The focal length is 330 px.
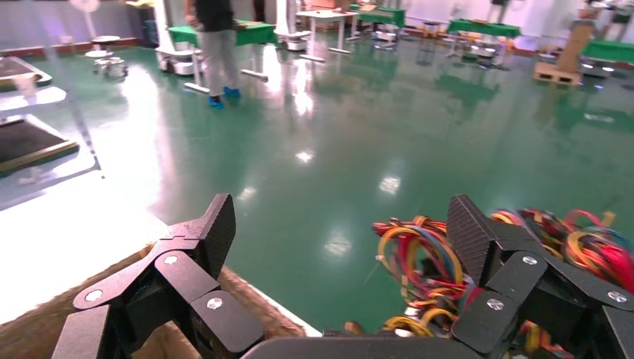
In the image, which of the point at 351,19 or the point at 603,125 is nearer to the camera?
the point at 603,125

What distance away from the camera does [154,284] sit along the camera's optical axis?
0.10 meters

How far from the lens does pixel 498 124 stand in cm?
276.6

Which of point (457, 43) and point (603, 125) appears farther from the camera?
point (457, 43)

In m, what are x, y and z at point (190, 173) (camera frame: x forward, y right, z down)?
(2.104, -0.832, -0.061)

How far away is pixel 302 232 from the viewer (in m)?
1.66

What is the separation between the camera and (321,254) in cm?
154.6

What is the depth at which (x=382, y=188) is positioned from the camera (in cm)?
198.5

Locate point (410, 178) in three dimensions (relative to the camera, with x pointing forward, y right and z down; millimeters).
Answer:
(2081, 585, -31)

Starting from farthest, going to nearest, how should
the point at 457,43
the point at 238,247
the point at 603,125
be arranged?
1. the point at 457,43
2. the point at 603,125
3. the point at 238,247

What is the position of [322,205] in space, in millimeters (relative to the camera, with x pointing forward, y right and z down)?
(1844, 20, 124)

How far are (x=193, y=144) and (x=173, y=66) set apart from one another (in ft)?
5.80

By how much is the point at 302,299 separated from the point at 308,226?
440 millimetres

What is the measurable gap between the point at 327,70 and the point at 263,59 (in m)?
0.96

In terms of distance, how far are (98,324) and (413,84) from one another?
379.4cm

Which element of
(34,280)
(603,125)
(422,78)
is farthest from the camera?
(422,78)

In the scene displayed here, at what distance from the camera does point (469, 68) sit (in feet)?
13.33

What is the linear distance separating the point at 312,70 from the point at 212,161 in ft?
7.12

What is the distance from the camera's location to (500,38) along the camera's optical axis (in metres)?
4.37

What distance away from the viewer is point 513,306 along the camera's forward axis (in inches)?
3.05

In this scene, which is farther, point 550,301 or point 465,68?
point 465,68

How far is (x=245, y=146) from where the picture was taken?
2.38m

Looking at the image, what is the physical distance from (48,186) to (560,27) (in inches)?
214.73
